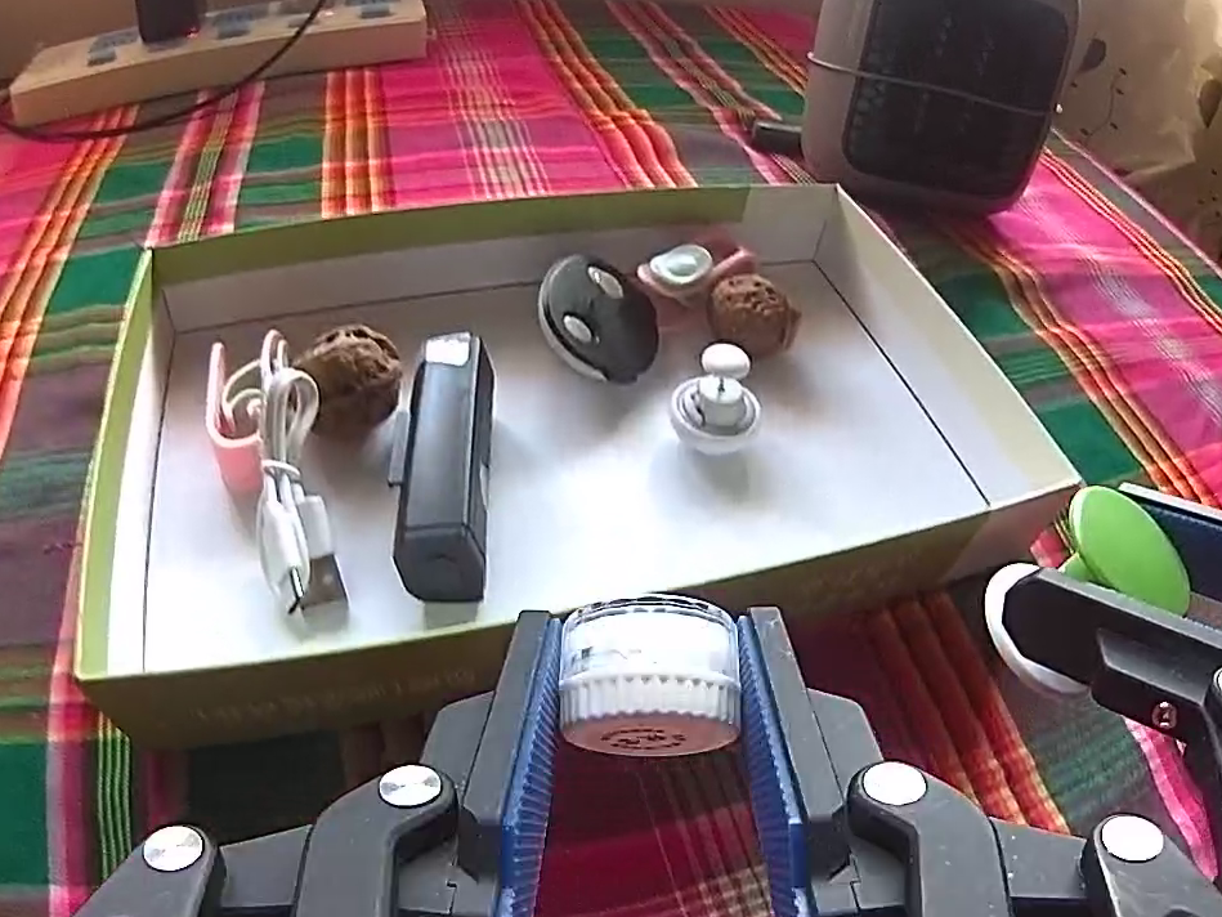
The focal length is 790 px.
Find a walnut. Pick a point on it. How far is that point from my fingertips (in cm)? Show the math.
Where the fingertips would meet: pixel (644, 638), depth ≈ 13.1 cm
Walnut: pixel (357, 367), depth ≈ 19.8 cm
Ahead = object depth - fingertip depth = 19.8 - 13.1 = 6.7 cm
Right of the fingertips ≈ -7.6 cm
Down from the fingertips ≈ -5.2 cm
Total distance = √(ahead² + right² + down²) = √(6.7² + (-7.6)² + (-5.2)²) = 11.4 cm
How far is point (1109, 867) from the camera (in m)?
0.061
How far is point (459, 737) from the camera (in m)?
0.090
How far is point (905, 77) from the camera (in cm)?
30.2
